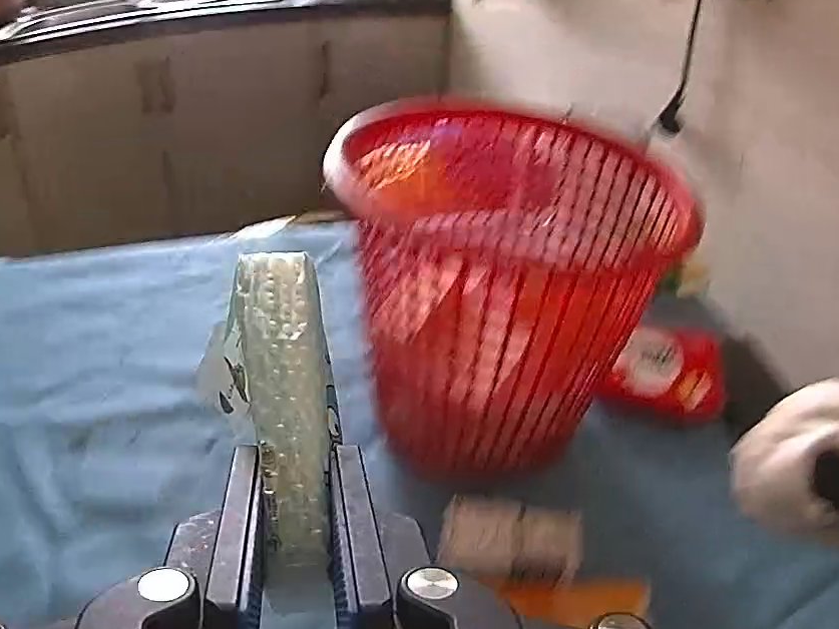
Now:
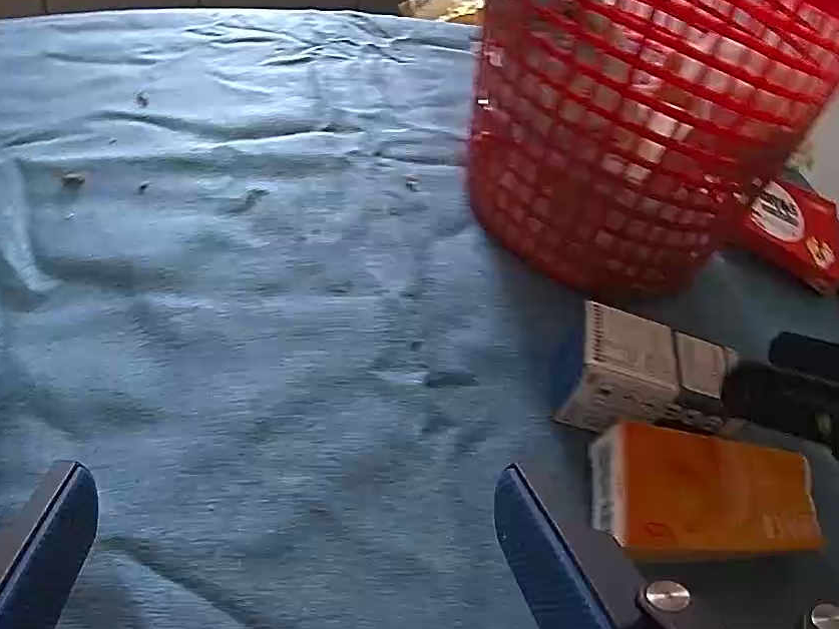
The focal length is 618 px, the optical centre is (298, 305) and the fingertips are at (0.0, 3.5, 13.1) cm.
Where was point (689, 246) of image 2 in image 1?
[541, 437]
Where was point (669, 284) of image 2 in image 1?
[537, 459]
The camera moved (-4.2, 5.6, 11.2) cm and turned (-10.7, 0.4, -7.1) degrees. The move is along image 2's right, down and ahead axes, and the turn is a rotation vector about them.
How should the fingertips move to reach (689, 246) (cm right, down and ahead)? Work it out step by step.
Same point in image 1: (541, 437)
Lens distortion: too large to triangulate
Estimated depth ≈ 23.6 cm
Right of the camera ≈ 17.5 cm
Down from the camera ≈ -2.6 cm
Offset = (right, down, depth) − fingertips = (17.5, -2.6, 23.6) − (0.0, 3.5, 13.1) = (17.5, -6.1, 10.5) cm
Between the fingers? no
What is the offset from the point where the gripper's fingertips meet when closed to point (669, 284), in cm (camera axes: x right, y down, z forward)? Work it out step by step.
Same point in image 1: (537, 459)
Lens distortion: too large to triangulate
Estimated depth ≈ 26.0 cm
Right of the camera ≈ 17.9 cm
Down from the camera ≈ -1.0 cm
Offset = (right, down, depth) − fingertips = (17.9, -1.0, 26.0) − (0.0, 3.5, 13.1) = (17.9, -4.5, 12.9) cm
Between the fingers? no
